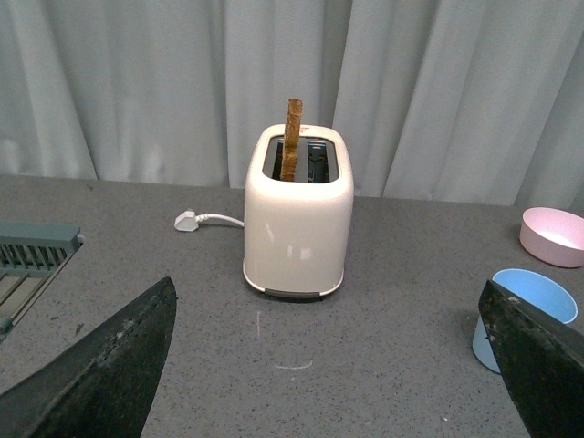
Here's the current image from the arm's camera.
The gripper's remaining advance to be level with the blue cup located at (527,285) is 0.240 m.
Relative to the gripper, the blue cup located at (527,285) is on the right.
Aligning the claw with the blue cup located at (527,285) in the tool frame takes 0.257 m to the right and 0.197 m down.
